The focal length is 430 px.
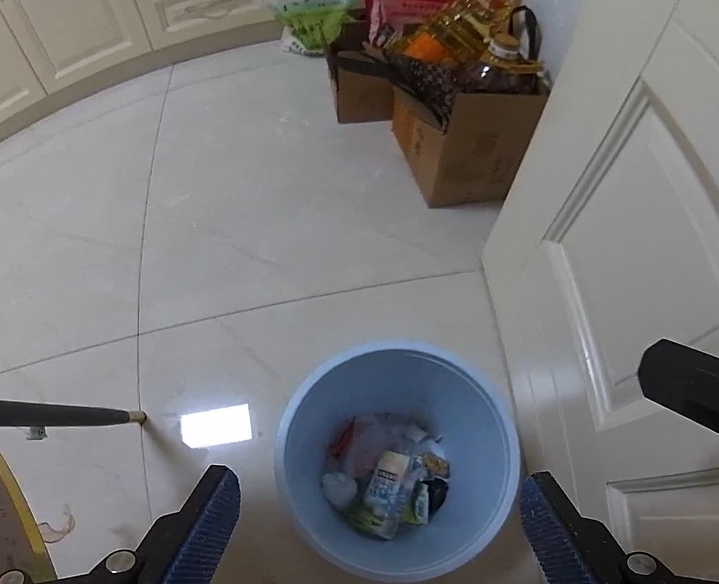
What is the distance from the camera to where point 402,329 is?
0.758m

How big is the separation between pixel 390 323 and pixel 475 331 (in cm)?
15.1

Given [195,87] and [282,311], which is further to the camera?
[195,87]

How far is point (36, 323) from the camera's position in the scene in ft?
2.565

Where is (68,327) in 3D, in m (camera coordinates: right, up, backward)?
(-0.607, -0.050, -0.774)

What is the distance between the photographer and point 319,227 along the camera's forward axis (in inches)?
33.60

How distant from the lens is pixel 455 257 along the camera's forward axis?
2.694 ft

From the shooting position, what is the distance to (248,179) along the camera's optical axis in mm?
917

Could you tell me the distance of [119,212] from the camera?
0.898 m

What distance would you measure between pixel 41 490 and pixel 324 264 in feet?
2.355

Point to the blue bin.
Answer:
(307, 431)

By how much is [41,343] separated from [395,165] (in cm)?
85.2

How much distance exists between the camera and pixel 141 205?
902 mm

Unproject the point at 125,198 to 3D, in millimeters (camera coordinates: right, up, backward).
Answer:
(-544, 235, -915)

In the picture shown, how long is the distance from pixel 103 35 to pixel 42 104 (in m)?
0.332

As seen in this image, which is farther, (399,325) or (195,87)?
(195,87)

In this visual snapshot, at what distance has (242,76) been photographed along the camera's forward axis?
1.097m
